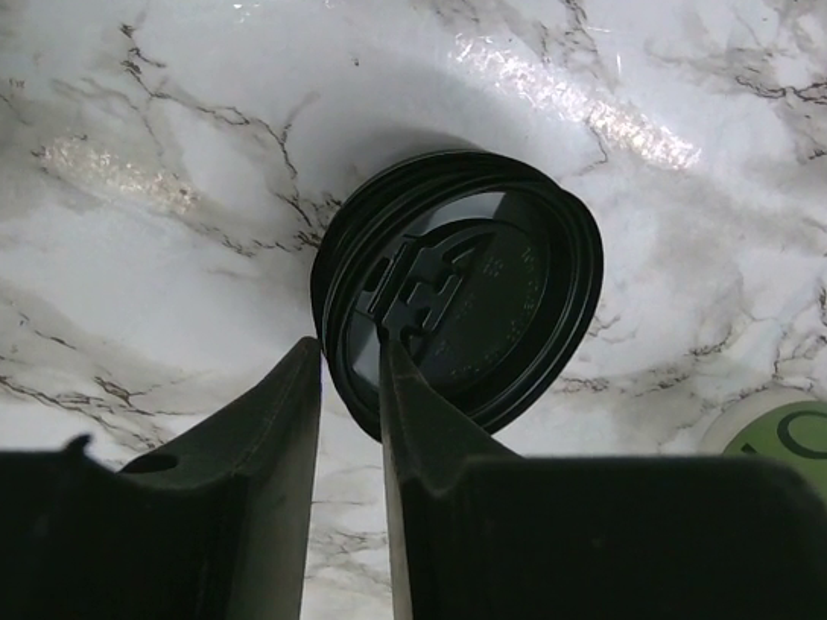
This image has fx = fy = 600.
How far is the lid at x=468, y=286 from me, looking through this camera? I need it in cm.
The distance between the camera and the lid at x=468, y=286 comes out to 18.7 centimeters.

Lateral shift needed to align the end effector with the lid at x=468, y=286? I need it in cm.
Taken left-right from the claw, the lid at x=468, y=286 is located 3.6 centimeters to the right.

